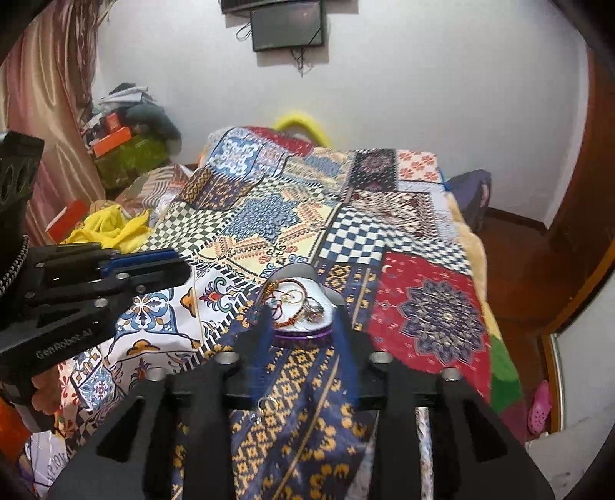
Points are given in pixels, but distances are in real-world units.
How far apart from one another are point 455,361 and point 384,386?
7.64 inches

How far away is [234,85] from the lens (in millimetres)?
1158

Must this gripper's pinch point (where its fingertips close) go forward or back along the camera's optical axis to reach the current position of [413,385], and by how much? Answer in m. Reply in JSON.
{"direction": "back", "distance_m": 0.066}

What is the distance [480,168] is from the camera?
1125mm

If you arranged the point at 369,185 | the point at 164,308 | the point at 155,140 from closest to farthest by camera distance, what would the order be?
the point at 164,308 < the point at 369,185 < the point at 155,140

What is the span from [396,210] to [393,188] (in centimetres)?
9.8

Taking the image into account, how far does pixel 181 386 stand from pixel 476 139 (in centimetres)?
163.5

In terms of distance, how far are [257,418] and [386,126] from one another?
142.8 cm

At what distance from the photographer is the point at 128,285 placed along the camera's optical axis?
10.5cm

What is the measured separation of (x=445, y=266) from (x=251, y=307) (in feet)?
0.941

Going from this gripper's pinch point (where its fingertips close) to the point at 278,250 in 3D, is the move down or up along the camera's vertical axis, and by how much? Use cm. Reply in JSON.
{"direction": "up", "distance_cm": 4.2}

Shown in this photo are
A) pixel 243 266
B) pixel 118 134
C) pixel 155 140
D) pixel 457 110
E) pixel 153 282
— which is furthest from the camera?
pixel 155 140

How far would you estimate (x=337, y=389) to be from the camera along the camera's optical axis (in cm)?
19.2

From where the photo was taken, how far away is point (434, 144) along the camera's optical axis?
3.731 feet

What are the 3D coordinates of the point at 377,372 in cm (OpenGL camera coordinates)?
(2.7, -4.0, -7.1)

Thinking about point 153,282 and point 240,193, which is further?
point 240,193

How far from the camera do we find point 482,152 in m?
1.050

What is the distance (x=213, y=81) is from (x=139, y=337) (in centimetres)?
156.7

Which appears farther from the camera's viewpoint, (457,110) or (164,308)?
(457,110)

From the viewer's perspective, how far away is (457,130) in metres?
1.025

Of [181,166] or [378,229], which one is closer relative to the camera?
[378,229]

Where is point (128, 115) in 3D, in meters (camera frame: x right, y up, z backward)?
(-1.140, 0.921, -1.066)

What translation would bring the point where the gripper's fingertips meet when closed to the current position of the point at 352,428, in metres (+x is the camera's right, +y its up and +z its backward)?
(0.044, -0.112, -0.030)

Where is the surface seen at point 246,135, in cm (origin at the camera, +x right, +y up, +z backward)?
(-16.1, 35.5, -63.7)

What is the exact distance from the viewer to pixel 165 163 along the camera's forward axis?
5.121ft

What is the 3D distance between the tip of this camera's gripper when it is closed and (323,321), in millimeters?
108

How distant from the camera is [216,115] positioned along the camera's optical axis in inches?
52.05
